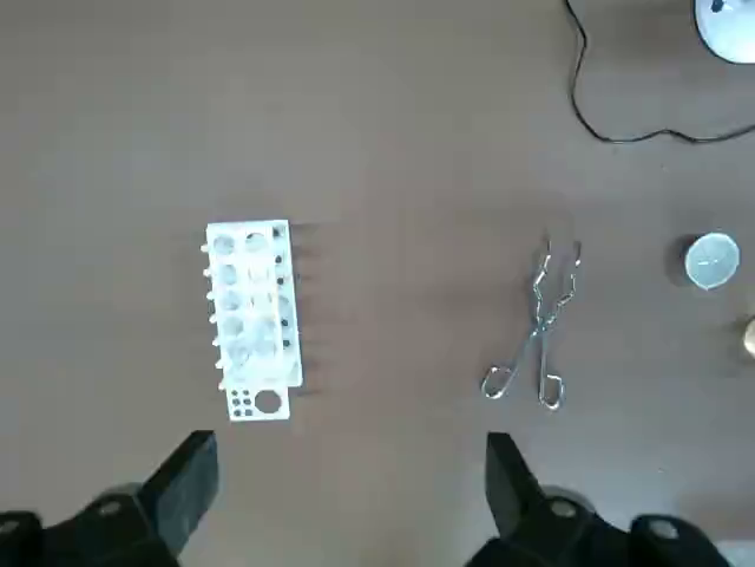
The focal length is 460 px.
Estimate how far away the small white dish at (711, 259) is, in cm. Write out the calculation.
Real span ≈ 6.8 cm
Edges: (692, 280), (733, 239)
Span in the image = √((733 − 692)² + (280 − 239)²) = 58 px
Depth = focal length × real span / span in the image = 460 × 6.8 / 58 = 53.9 cm
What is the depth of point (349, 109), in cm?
54.5
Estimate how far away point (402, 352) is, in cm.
61.1
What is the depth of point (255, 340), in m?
0.512
